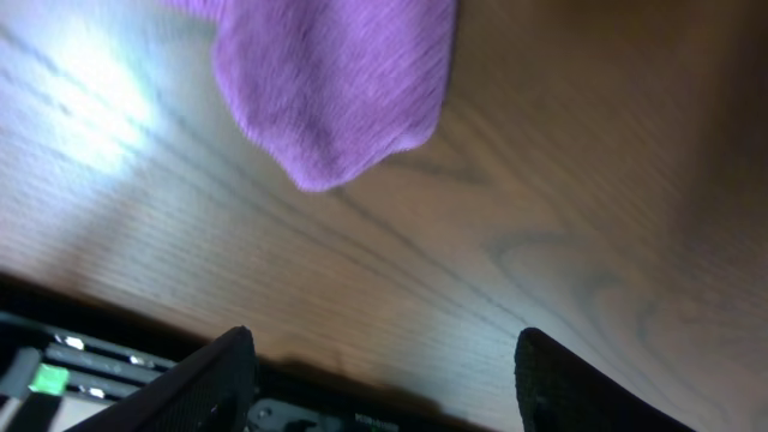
Query: Looking at the wrist camera feed, what's the up/down separation between the purple cloth at (x=331, y=65) and the gripper's pointing line? Use a full sentence.
Result: In the end effector frame, the vertical misalignment between the approach axis and the purple cloth at (x=331, y=65) is 6.0 centimeters up.
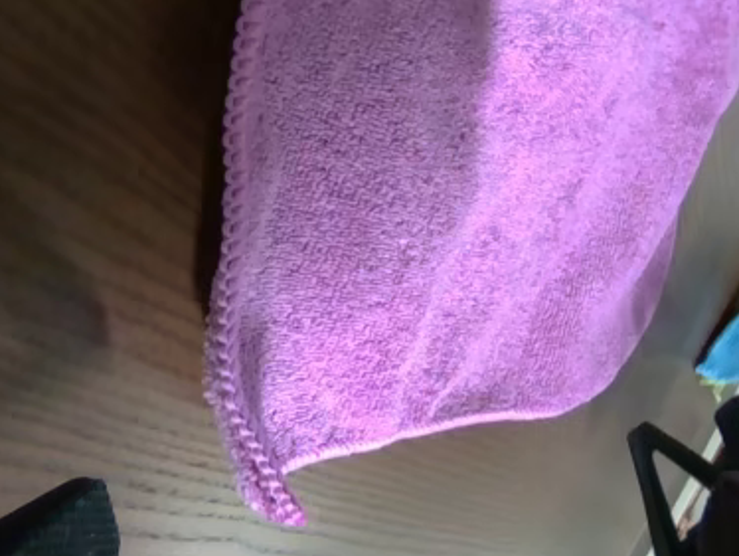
Query: Looking at the wrist camera feed, what's the up/down separation between the purple cloth at (x=491, y=62) and the gripper's pointing line? Use a full sentence.
Result: In the end effector frame, the vertical misalignment between the approach axis and the purple cloth at (x=491, y=62) is 5.0 centimeters up.
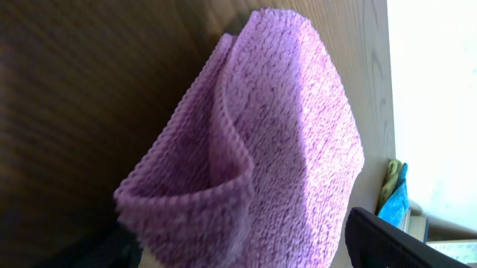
Query: Looking at the wrist camera feed, what's the up/down separation between the purple cloth at (x=270, y=222) and the gripper's pointing line? Use a full sentence.
Result: In the end effector frame, the vertical misalignment between the approach axis and the purple cloth at (x=270, y=222) is 0.6 centimeters down.
